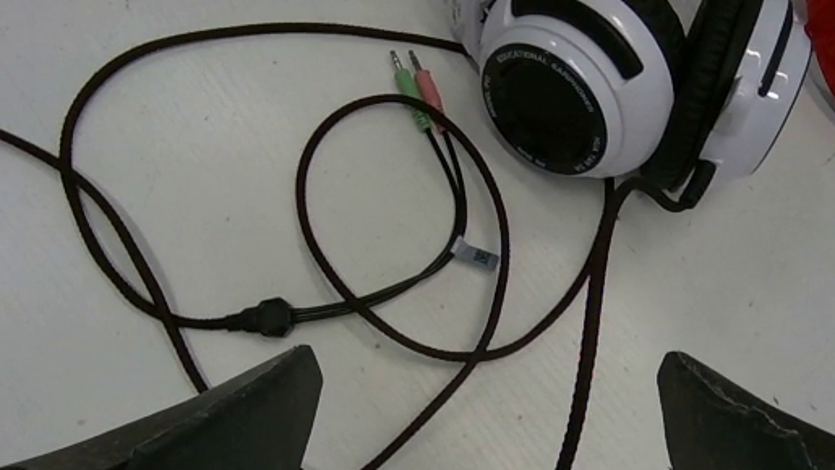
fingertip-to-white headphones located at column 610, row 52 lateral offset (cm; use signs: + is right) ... +4
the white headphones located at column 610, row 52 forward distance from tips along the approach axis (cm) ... 15
